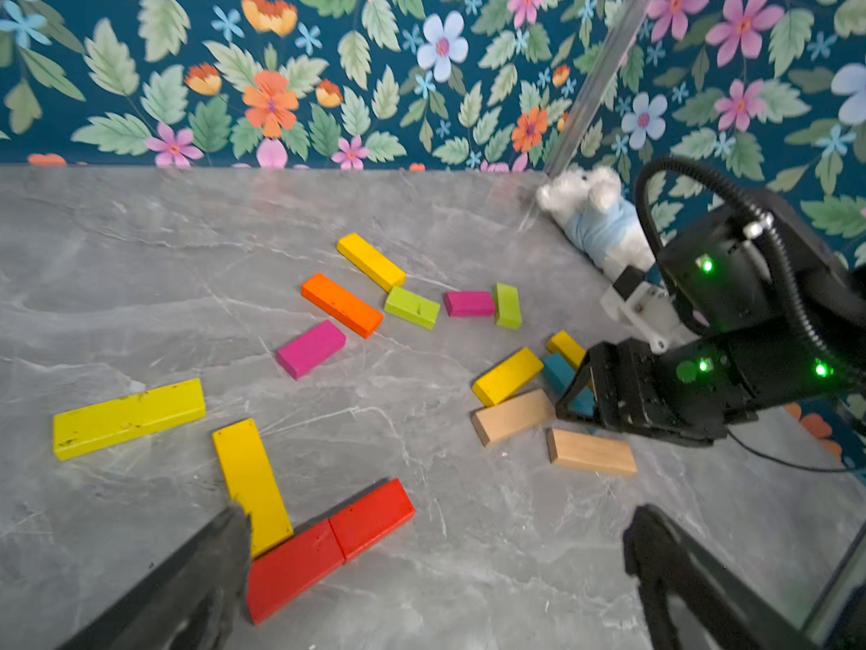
from the fingertips, is the red block at (382, 510) under 0.4 meters away
Answer:
Yep
How far ahead of your fingertips is the plain wood block at (596, 454), counting only the way the gripper faces? Round it. Reply in plain English.
Answer:
0.22 meters more.
How far forward, along the gripper's axis, is the yellow block at (92, 427) from the tips of the jaws? Round it. Reply in plain English.
Answer:
Around 0.15 meters forward.
My fingers vs the plain wood block at (596, 454): how far apart, left to right? Round it. Reply in plain English.
Answer:
Roughly 0.15 meters right for the plain wood block at (596, 454).
How much lateral travel brings the tool tip in line with the yellow block at (92, 427)? Round it. Reply in plain English.
Answer:
0.25 meters left to line up with the yellow block at (92, 427).
